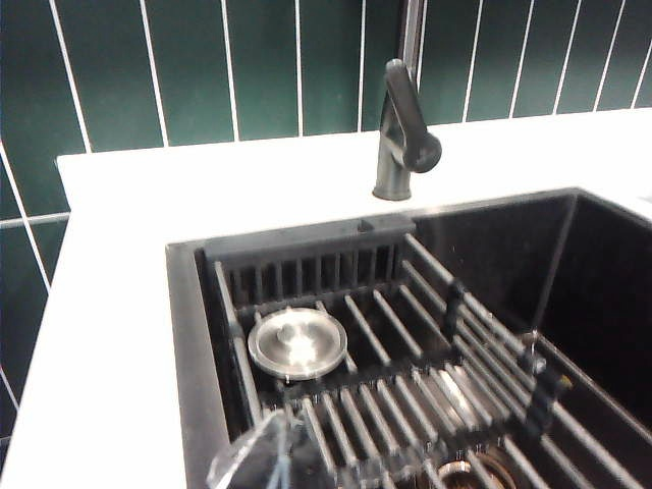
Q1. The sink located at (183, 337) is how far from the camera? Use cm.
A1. 31.9 cm

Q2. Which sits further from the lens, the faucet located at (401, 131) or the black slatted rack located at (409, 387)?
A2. the faucet

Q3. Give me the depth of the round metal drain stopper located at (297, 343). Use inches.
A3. 15.7 in

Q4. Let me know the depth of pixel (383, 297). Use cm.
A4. 49.3 cm

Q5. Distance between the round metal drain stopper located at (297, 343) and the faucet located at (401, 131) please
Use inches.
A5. 9.2 in

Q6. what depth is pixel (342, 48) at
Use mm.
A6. 527 mm

